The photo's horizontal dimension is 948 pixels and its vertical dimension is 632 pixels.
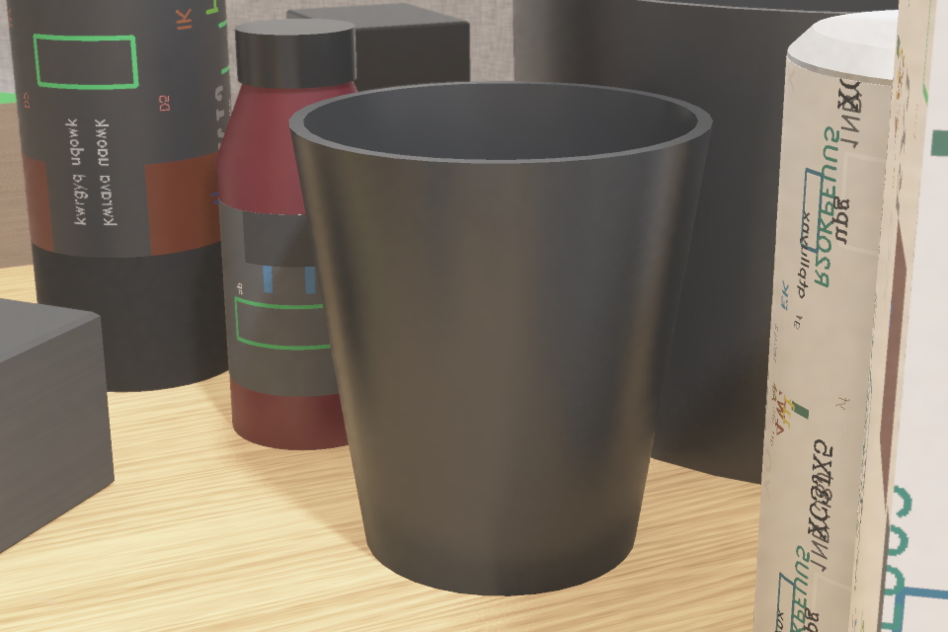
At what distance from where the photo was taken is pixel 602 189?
0.940 feet

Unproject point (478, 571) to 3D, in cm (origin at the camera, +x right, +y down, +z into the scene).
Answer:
(0.1, 5.3, 32.0)

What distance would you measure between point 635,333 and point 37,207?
7.92 inches

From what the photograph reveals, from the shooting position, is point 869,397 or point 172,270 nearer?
point 869,397

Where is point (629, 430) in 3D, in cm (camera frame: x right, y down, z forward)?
(3.2, 2.4, 31.8)

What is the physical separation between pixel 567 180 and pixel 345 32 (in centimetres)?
11.5

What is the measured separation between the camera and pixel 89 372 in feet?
1.187

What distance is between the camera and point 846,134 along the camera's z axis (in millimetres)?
243

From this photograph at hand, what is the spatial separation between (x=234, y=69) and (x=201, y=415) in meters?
4.083

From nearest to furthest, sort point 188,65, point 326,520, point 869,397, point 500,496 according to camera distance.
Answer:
point 869,397, point 500,496, point 326,520, point 188,65

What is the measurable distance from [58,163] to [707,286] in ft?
0.594

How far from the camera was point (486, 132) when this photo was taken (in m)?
0.363

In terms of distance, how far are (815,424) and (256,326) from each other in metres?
0.172

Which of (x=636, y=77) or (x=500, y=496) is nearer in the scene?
(x=500, y=496)

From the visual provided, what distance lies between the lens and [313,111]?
0.330 m

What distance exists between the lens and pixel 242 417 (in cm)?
40.2

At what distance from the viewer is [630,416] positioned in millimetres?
317

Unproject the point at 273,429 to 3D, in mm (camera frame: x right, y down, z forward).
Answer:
(-52, 29, 396)

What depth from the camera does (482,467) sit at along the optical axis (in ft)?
1.013

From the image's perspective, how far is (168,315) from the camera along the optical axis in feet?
1.420

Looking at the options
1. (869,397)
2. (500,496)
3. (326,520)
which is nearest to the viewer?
(869,397)

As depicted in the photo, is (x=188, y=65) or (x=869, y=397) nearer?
(x=869, y=397)

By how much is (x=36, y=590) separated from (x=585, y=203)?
14.5cm
